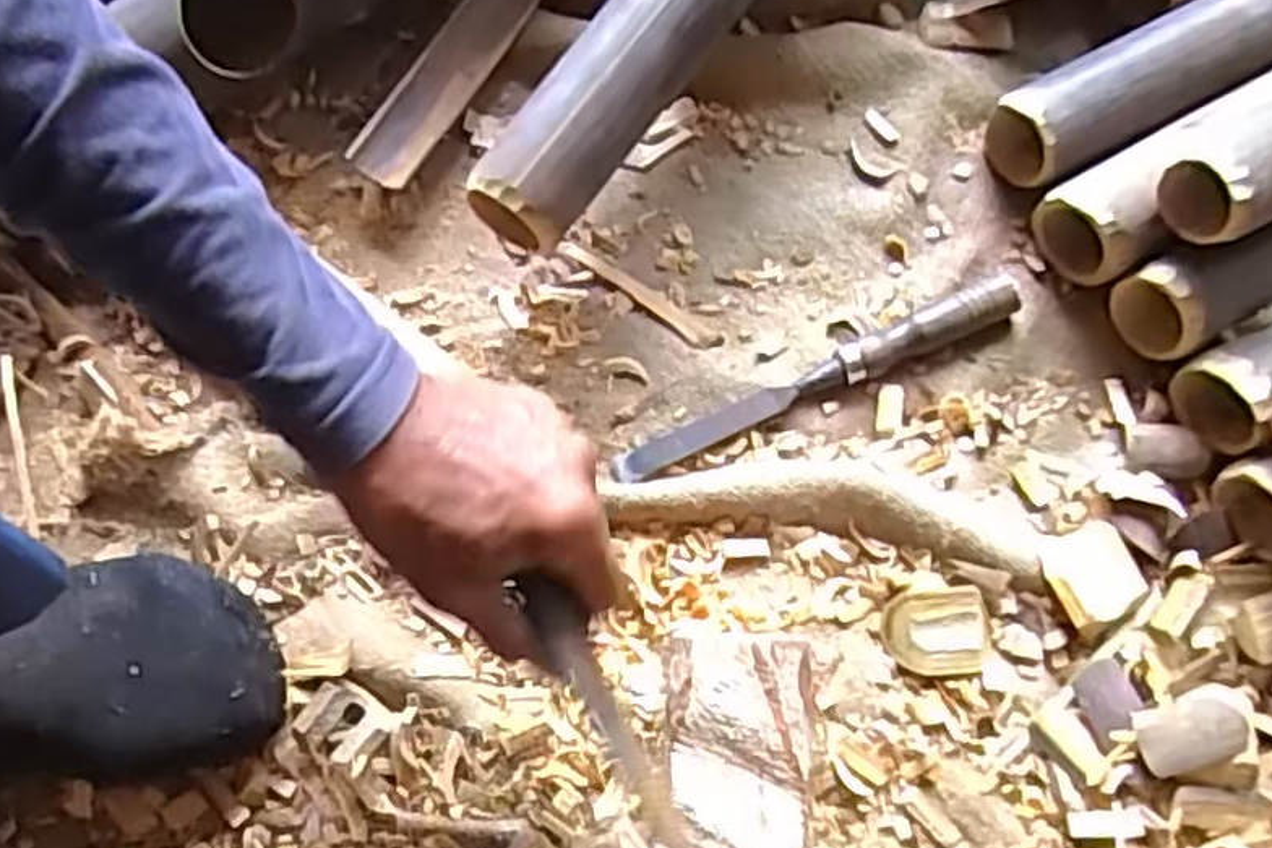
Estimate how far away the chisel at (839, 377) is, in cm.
55.8
